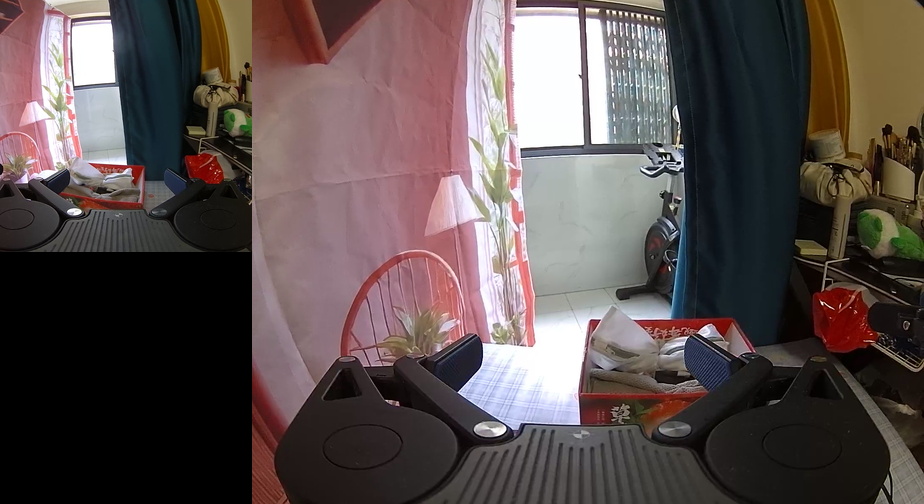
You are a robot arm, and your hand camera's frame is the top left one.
**From this vantage point, how far off is the grey knitted cloth at pixel <122, 194>? Reply in plain English.**
About 46 cm.

**how far is it the cloth bag at pixel <215, 95> to the dark desk at pixel <221, 143>
Reply in plain English.**
Roughly 22 cm.

**What's the depth to the cloth bag at pixel <215, 95>? Reply in plain English.**
The cloth bag at pixel <215, 95> sits about 57 cm away.

